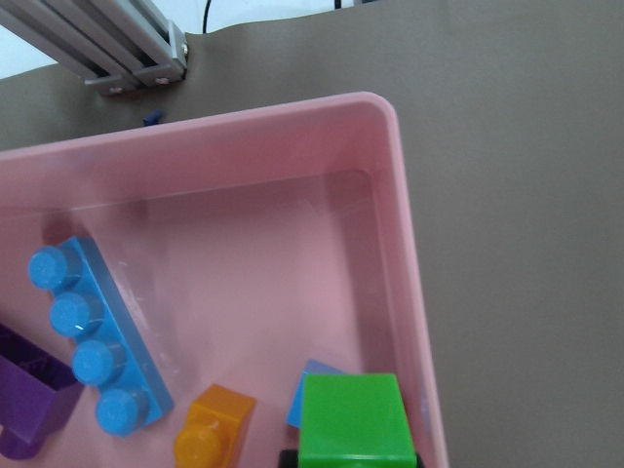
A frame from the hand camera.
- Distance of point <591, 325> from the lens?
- 10.7 in
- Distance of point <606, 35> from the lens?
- 11.1 in
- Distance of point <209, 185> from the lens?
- 11.8 in
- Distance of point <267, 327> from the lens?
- 11.6 in
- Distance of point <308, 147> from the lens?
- 9.7 in
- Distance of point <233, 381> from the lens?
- 11.6 in
